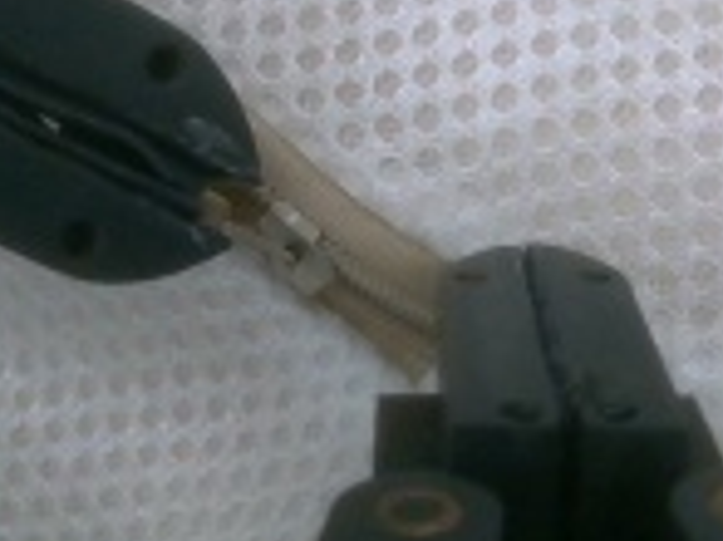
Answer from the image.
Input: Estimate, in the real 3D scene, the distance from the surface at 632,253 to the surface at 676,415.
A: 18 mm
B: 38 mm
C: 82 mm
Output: B
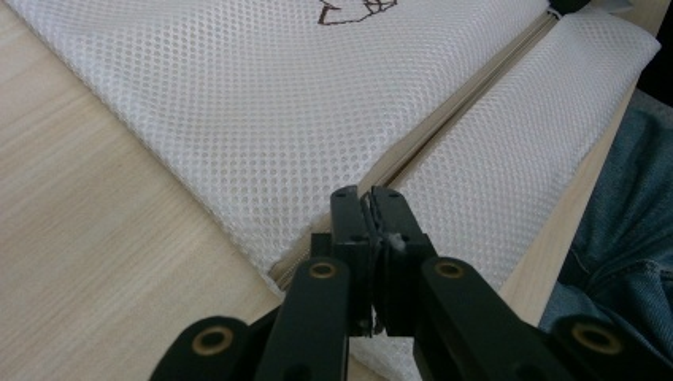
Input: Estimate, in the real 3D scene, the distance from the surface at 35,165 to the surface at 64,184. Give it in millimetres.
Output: 14 mm
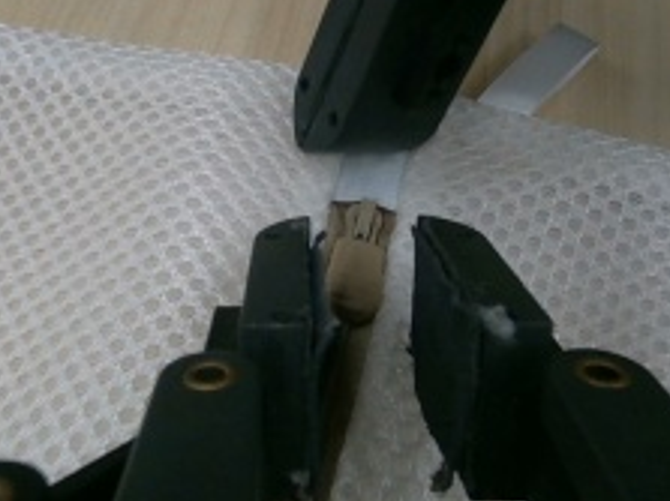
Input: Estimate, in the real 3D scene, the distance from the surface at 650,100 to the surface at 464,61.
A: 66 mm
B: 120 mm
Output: A
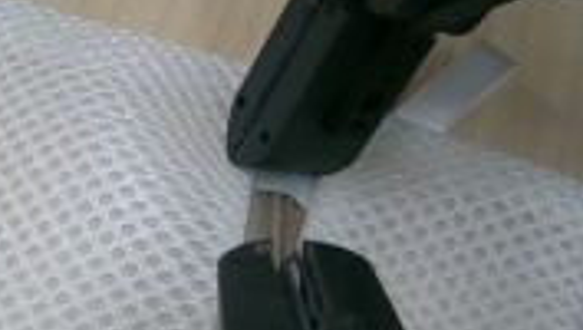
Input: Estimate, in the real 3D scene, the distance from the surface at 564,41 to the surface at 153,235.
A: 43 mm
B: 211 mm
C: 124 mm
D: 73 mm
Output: C
